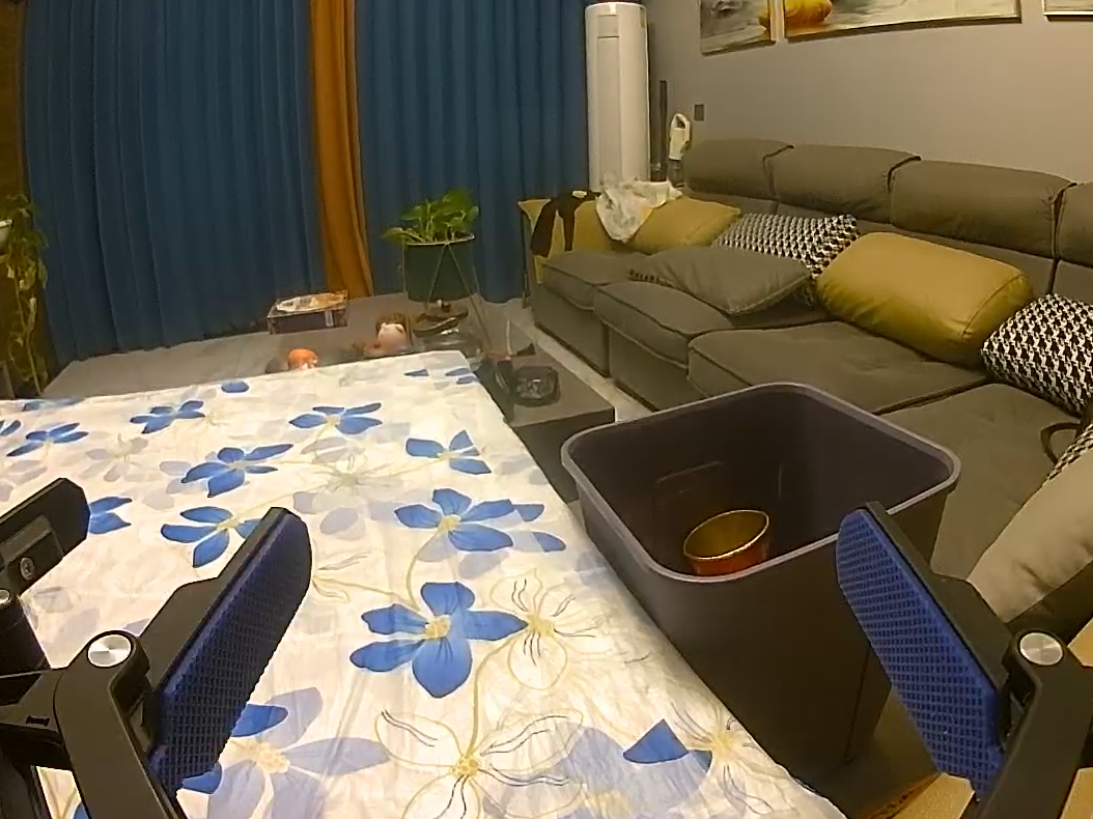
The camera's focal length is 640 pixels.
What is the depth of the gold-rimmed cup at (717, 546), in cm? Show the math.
True size ≈ 7.6 cm
Endpoints: (685, 558), (770, 529)
Size in the image = √((770 - 685)² + (558 - 529)²) = 90 px
Depth = focal length · true size / size in the image = 640 · 7.6 / 90 = 54.0 cm
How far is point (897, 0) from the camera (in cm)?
189.3
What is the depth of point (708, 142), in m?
3.02
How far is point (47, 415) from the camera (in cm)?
63.4
